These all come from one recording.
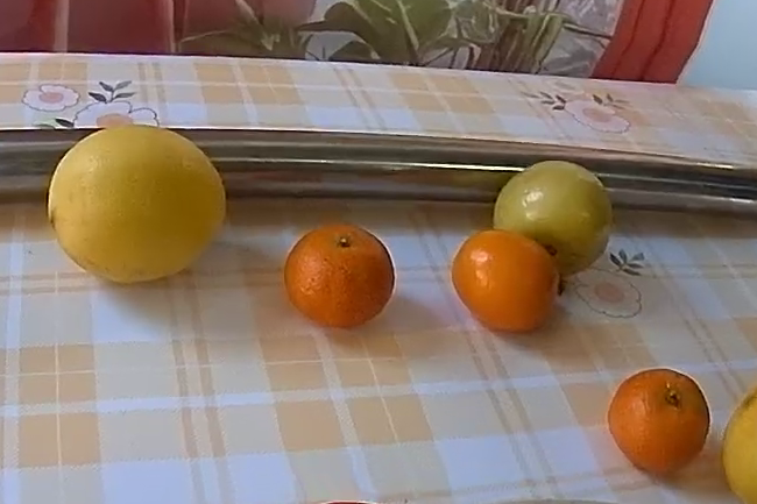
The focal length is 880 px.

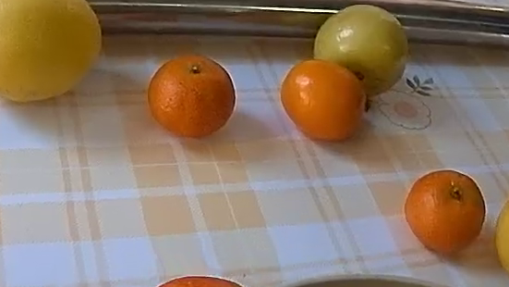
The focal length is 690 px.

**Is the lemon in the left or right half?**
left

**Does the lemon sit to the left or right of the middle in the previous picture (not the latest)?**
left

